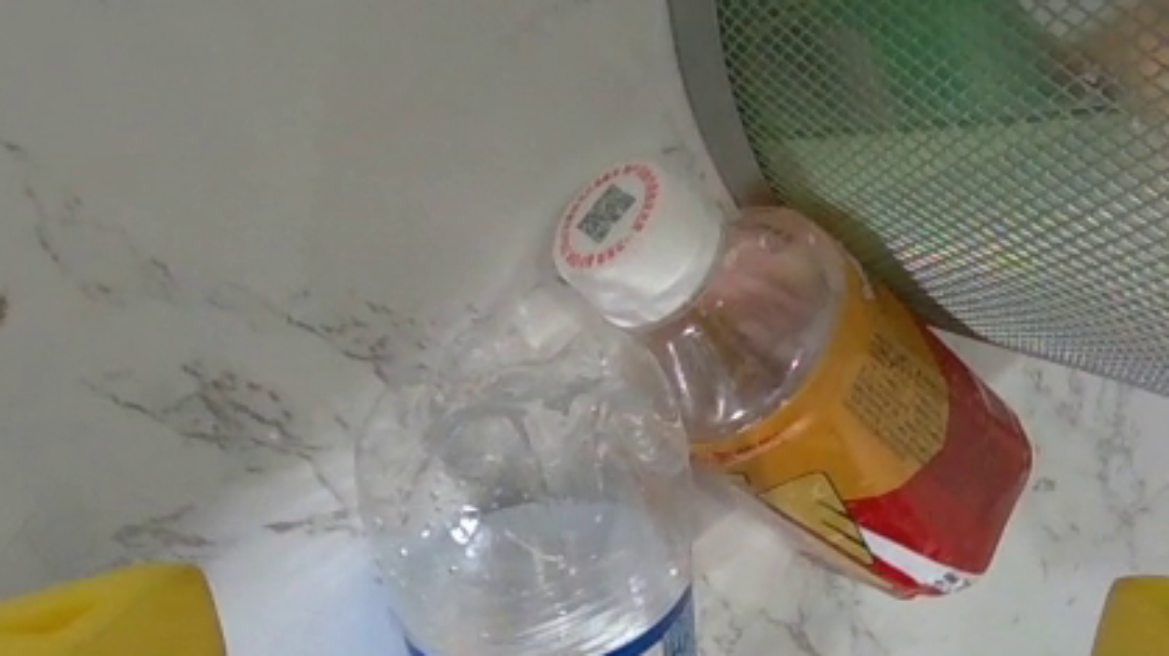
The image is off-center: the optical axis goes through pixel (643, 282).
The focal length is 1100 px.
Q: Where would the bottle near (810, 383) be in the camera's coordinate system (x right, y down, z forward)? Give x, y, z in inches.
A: (1.3, 0.8, 8.5)
